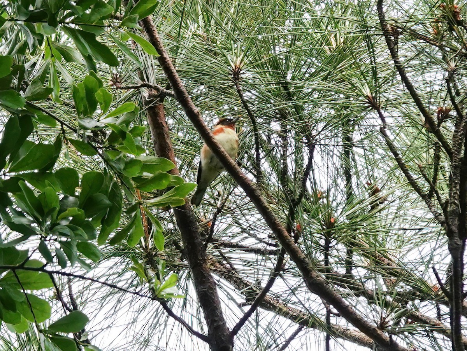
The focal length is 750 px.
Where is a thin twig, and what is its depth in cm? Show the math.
Position in the image: (260, 294)
Edges: (232, 337), (285, 250)
Apparent size = sqrt((285 - 232)^2 + (337 - 250)^2) = 102 px
Actual size ≈ 12.8 cm
Distance from the camera = focal length * actual size / apparent size = 750 * 12.8 / 102 = 94.1 cm
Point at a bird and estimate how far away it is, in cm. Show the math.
Position in the image: (211, 160)
Edges: (193, 204), (234, 118)
Apparent size = sqrt((234 - 193)^2 + (204 - 118)^2) = 95 px
Actual size ≈ 14.7 cm
Distance from the camera = focal length * actual size / apparent size = 750 * 14.7 / 95 = 116.1 cm
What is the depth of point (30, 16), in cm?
65.4
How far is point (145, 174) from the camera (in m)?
0.717
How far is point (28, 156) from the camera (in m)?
0.661
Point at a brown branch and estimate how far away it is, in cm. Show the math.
Position in the image: (247, 248)
Edges: (213, 243), (278, 253)
Apparent size = sqrt((278 - 213)^2 + (253 - 243)^2) = 66 px
Actual size ≈ 9.3 cm
Distance from the camera = focal length * actual size / apparent size = 750 * 9.3 / 66 = 105.7 cm
